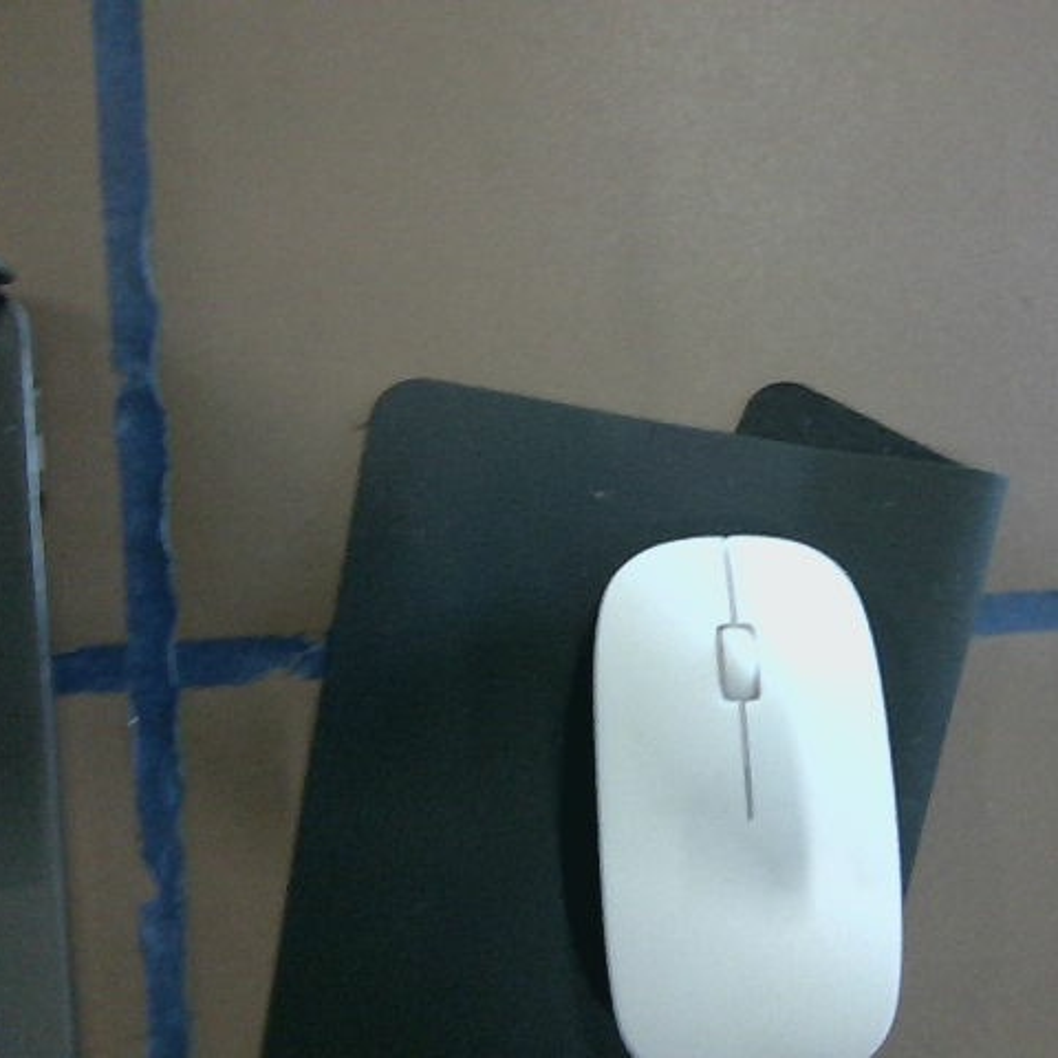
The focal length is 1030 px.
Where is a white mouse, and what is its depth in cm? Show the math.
Pixel: (748, 799)
Opposite edges: (597, 806), (893, 792)
Span in the image = √((893 - 597)² + (806 - 792)²) = 296 px
Real span ≈ 5.9 cm
Distance = focal length · real span / span in the image = 1030 · 5.9 / 296 = 20.5 cm
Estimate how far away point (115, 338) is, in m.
0.220
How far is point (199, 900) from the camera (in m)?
0.220
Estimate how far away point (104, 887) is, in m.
0.216
